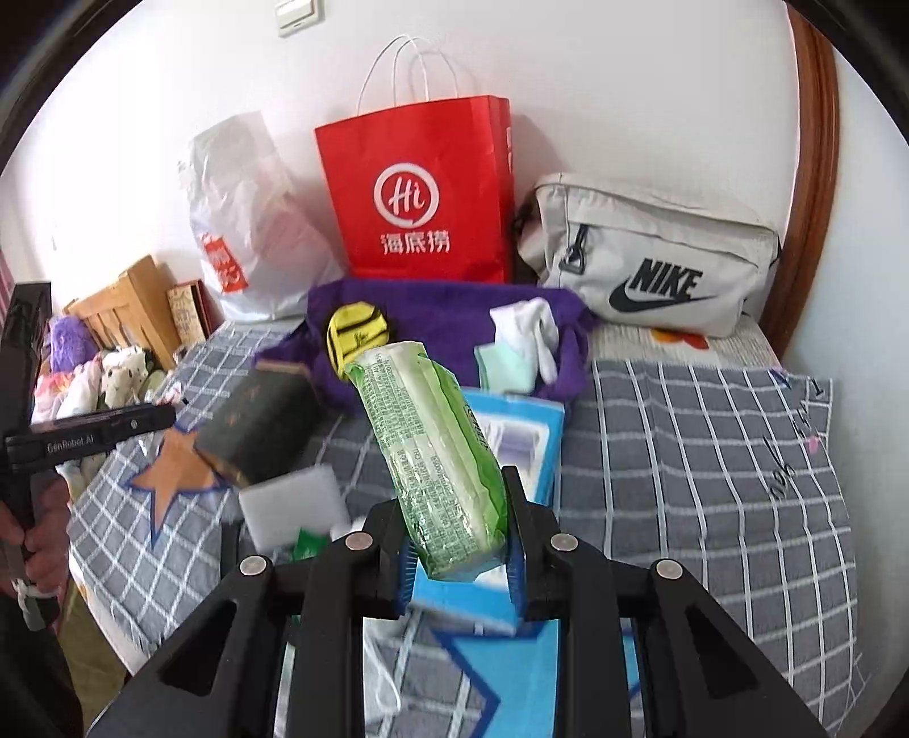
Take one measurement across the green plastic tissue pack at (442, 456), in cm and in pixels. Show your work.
True size ≈ 3.0 cm
Opposite edges: (390, 477), (485, 439)
Size in pixels = √((485 - 390)² + (477 - 439)²) = 102 px
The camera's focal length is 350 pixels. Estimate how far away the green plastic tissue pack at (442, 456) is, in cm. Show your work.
Distance = focal length × true size / size in pixels = 350 × 3.0 / 102 = 10.3 cm
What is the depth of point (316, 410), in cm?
32.4
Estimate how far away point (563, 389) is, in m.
0.301
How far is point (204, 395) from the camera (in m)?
0.387
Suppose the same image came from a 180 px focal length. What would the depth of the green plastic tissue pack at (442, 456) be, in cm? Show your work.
Distance = focal length × true size / size in pixels = 180 × 3.0 / 102 = 5.3 cm
